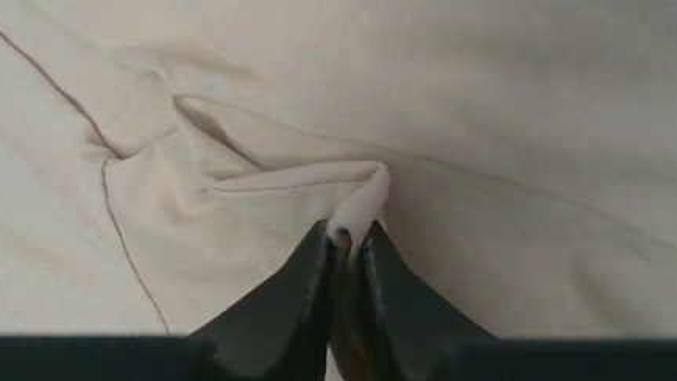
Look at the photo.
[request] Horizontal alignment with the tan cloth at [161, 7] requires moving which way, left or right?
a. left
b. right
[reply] a. left
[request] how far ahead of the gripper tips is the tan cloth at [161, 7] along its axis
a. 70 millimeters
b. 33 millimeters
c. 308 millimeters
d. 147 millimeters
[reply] a. 70 millimeters
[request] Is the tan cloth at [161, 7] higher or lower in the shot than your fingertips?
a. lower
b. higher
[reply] b. higher
